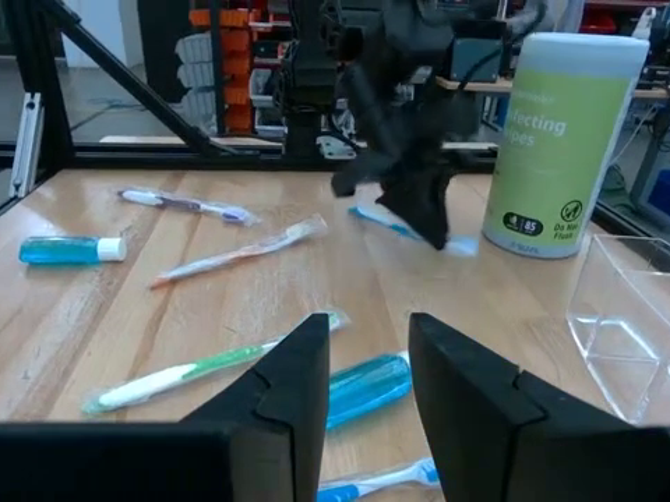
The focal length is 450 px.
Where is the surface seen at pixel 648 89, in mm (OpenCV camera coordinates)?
(1587, -817, 2312)

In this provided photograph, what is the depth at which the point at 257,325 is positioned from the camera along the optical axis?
0.36 meters

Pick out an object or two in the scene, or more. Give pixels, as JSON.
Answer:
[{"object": "clear plastic container", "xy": [651, 314]}]

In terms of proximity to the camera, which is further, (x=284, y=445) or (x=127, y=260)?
(x=127, y=260)

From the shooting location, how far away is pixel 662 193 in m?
2.85

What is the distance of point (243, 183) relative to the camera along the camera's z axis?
641 mm

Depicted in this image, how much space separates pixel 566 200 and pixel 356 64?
0.24 meters

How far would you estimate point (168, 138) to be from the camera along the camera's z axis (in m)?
0.73

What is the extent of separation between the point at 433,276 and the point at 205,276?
0.22 meters

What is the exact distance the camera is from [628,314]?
1.312 feet

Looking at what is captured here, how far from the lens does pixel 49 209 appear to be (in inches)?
20.80

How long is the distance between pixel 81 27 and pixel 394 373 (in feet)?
1.95

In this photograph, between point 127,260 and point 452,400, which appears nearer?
point 452,400

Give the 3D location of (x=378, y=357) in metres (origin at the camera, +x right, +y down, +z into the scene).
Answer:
(0.030, 0.074, 0.312)

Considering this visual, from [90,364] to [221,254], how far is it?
17.0cm

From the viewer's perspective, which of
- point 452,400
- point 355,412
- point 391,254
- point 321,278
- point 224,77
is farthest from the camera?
point 224,77

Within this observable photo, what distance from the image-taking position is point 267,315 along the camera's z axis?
1.218ft

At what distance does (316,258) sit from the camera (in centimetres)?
46.0
